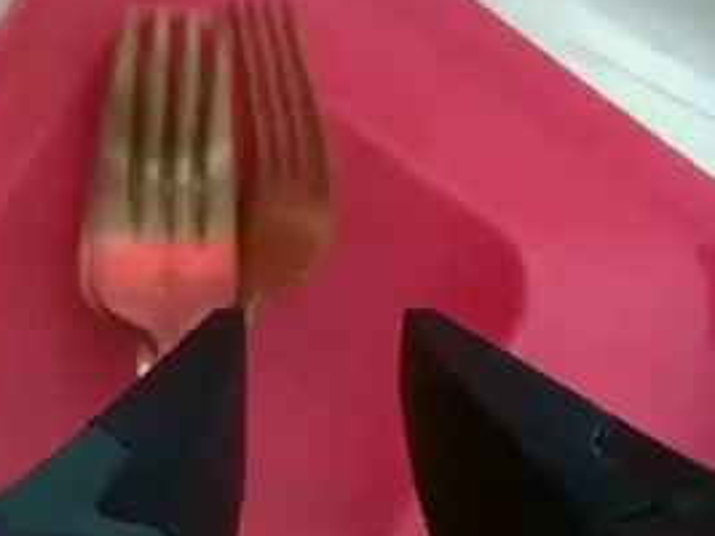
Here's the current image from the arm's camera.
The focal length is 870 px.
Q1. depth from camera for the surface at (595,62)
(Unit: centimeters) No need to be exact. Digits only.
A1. 20

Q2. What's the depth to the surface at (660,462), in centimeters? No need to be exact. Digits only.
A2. 7

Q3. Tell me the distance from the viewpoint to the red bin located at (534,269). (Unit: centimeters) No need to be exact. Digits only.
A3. 20

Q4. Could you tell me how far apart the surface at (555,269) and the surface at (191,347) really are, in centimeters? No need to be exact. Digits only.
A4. 13

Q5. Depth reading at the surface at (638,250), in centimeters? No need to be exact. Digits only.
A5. 21

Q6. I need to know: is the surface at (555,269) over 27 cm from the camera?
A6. no

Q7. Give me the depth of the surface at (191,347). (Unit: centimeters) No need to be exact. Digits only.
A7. 9

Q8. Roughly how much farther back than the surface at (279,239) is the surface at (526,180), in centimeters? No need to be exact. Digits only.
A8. 4

